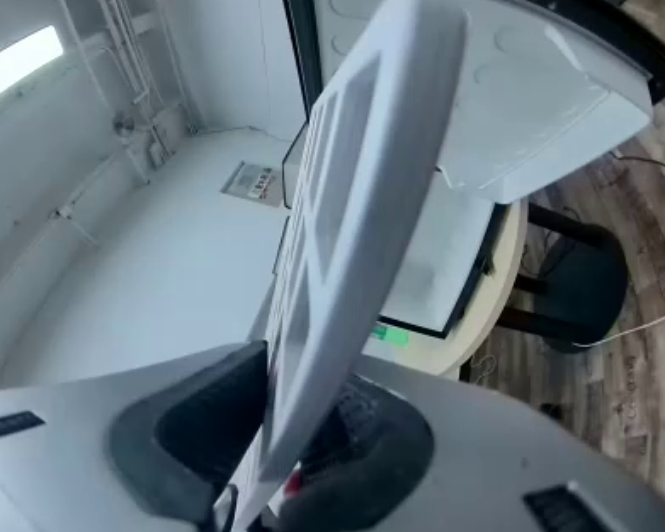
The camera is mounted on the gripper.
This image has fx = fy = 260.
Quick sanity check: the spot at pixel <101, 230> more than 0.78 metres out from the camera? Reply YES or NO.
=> YES.
